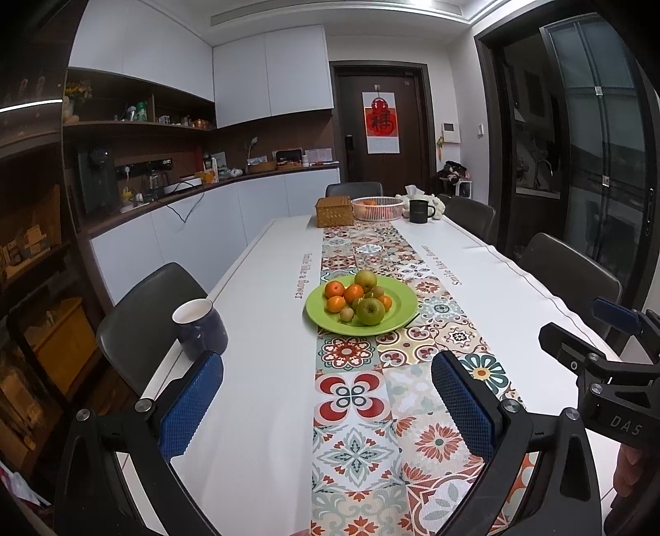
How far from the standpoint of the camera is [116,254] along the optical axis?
0.737 meters

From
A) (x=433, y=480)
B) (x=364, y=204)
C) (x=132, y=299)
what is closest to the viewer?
(x=433, y=480)

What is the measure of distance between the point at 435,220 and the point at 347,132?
1668mm

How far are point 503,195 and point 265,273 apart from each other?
2.026m

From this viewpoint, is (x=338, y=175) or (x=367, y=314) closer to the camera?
(x=367, y=314)

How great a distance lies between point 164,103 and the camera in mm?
1232

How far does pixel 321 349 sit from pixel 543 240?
2.246 ft

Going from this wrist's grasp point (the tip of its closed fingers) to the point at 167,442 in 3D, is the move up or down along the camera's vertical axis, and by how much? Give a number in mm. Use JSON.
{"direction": "down", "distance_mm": 18}

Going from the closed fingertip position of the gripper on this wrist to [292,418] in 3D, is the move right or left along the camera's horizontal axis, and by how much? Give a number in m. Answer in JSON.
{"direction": "left", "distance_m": 0.045}

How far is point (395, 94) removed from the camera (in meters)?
2.001

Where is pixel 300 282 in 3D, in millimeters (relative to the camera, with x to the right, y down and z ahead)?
(-67, 5, 639)

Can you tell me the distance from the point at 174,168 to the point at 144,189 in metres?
0.475

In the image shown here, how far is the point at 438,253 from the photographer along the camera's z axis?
0.727m

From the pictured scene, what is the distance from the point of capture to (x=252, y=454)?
0.242 m

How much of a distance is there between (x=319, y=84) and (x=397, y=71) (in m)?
0.958

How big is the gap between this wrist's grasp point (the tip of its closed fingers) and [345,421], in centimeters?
20.9

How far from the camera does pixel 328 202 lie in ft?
3.704

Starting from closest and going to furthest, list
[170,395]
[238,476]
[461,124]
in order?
[170,395], [238,476], [461,124]

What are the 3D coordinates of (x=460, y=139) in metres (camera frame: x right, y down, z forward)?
(1.327, -1.398, 1.982)

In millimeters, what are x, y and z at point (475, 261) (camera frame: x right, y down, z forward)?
(435, -55, 654)

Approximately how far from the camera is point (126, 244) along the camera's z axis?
79.4 cm

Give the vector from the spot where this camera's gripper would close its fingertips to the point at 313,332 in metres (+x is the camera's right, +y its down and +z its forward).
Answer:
(-0.025, 0.060, 0.324)

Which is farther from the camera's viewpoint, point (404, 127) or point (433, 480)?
point (404, 127)

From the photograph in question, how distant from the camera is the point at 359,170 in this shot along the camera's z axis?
2390 millimetres

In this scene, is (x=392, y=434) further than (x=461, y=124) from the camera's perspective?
No

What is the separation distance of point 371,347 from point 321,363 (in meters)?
0.086

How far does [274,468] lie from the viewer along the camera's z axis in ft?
0.742
